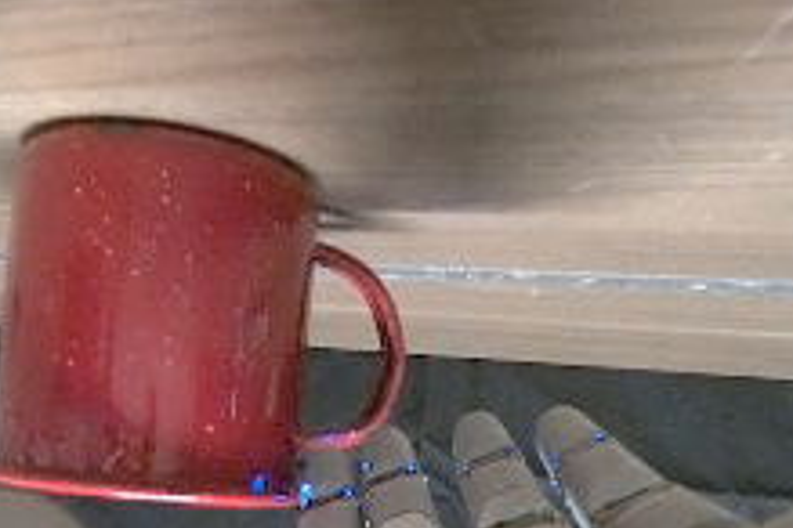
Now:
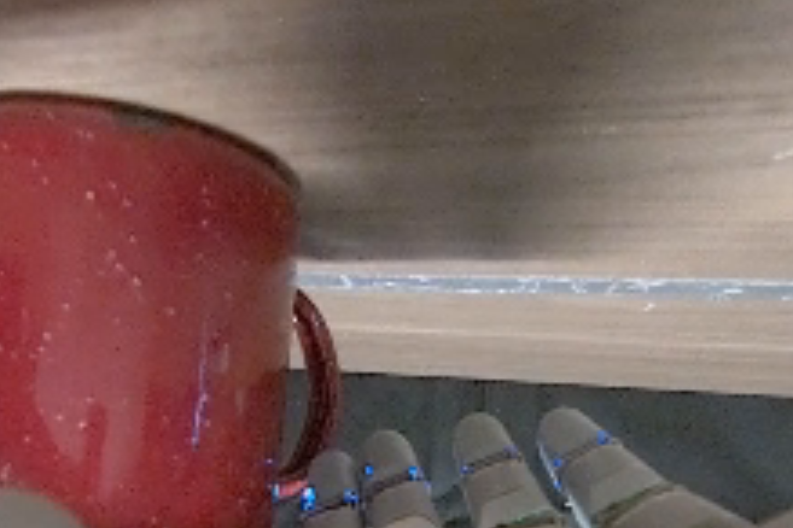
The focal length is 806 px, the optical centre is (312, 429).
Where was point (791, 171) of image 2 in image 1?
[586, 199]
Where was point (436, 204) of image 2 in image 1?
[350, 213]
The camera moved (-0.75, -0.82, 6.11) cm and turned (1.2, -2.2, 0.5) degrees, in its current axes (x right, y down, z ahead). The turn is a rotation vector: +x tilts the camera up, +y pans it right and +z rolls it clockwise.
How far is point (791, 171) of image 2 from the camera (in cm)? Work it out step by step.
In image 1: (586, 199)
Lens distortion: small, but non-square pixels can throw off triangulation
Depth by eye ≈ 14.2 cm
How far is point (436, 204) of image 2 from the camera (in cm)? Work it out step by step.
In image 1: (350, 213)
Lens distortion: small, but non-square pixels can throw off triangulation
Depth by eye ≈ 17.8 cm
